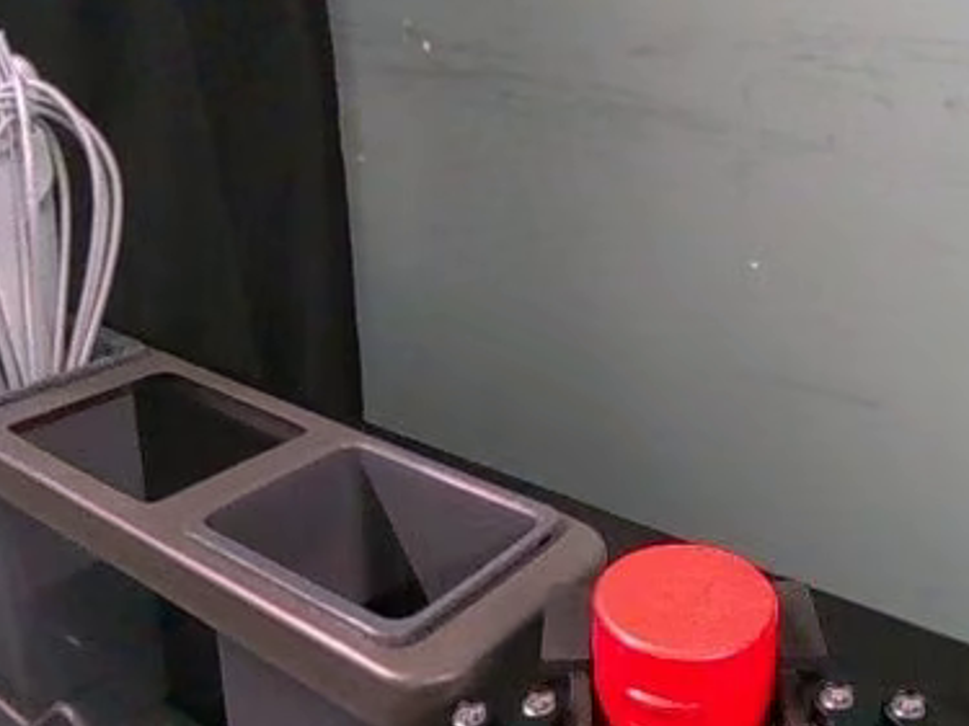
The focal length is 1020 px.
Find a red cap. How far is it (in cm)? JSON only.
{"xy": [680, 613], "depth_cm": 13.6}
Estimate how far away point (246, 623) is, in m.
0.19
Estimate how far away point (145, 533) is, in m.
0.21
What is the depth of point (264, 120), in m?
0.92
